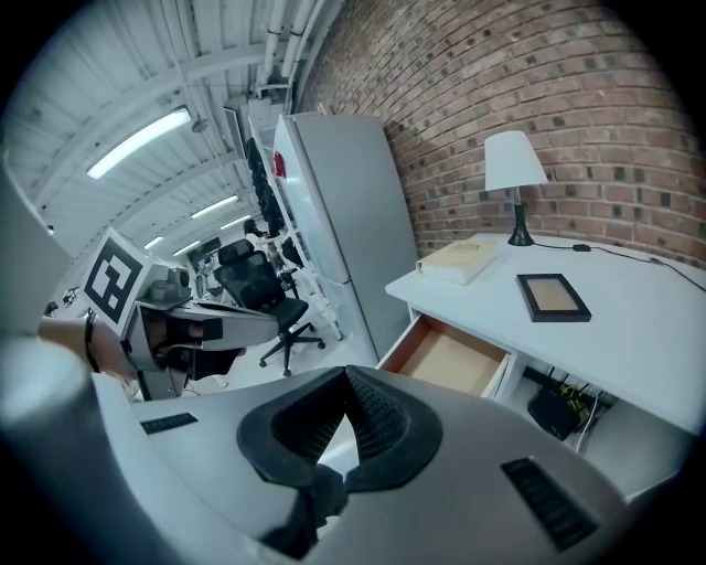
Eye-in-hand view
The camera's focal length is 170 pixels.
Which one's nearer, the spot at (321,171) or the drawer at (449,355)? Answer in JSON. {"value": "drawer at (449,355)"}
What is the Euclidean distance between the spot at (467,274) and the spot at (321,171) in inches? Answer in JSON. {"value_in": 27.3}
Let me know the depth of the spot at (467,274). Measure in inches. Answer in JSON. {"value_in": 13.7}
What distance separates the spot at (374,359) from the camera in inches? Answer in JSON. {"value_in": 40.3}
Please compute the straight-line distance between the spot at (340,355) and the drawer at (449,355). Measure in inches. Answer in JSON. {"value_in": 39.8}
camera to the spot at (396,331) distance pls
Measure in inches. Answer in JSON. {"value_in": 41.8}
